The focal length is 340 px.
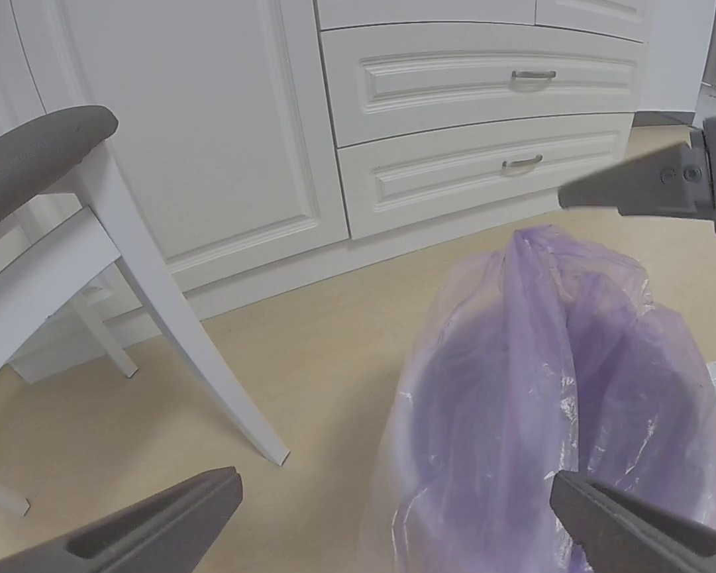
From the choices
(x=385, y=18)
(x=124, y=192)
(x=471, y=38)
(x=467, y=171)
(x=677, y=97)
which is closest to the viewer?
(x=124, y=192)

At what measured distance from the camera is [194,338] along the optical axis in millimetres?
272

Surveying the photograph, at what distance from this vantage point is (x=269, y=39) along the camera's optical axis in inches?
16.36

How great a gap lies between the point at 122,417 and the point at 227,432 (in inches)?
8.65

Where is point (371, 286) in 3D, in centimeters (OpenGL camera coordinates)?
(2.7, 0.0, -67.9)

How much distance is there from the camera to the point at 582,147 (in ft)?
2.279

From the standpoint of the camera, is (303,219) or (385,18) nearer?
(385,18)

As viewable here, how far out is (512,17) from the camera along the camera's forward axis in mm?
475

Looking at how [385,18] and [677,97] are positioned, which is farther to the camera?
[677,97]

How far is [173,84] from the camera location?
0.409 meters

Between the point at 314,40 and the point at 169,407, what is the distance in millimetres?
609

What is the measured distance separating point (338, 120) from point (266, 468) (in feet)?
1.719

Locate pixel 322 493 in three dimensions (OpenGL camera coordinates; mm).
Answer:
(-50, -262, -394)

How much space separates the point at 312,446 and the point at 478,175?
23.18 inches

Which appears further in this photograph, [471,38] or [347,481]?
[471,38]

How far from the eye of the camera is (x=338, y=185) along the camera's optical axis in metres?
0.586

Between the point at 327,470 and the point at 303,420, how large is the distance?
0.088m

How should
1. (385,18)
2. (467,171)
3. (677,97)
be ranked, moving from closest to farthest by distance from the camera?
1. (385,18)
2. (467,171)
3. (677,97)

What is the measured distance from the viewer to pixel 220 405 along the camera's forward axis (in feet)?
1.072

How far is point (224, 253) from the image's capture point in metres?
0.590

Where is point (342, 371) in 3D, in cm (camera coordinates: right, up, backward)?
(-2.7, -13.4, -53.6)

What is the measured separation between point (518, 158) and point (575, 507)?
0.738 metres

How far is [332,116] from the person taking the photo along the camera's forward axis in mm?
511
